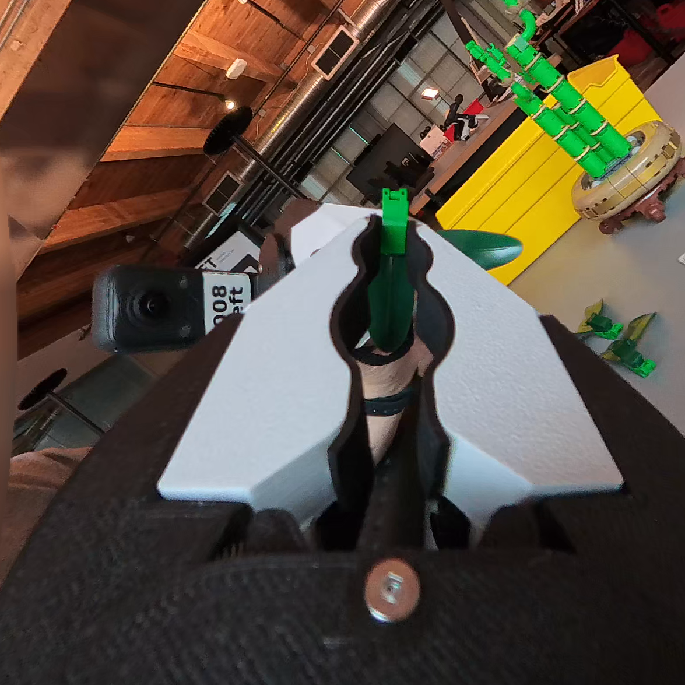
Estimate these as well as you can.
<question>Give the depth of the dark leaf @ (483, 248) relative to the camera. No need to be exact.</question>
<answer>About 14 cm.</answer>
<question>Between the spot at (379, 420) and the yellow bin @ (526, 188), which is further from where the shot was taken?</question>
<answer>The yellow bin @ (526, 188).</answer>
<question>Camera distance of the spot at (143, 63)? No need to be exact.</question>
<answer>About 272 cm.</answer>
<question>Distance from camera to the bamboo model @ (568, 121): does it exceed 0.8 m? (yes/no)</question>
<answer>No.</answer>
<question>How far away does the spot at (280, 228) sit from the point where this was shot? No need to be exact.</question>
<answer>About 26 cm.</answer>
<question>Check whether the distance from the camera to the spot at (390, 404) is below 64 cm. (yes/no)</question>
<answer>Yes.</answer>
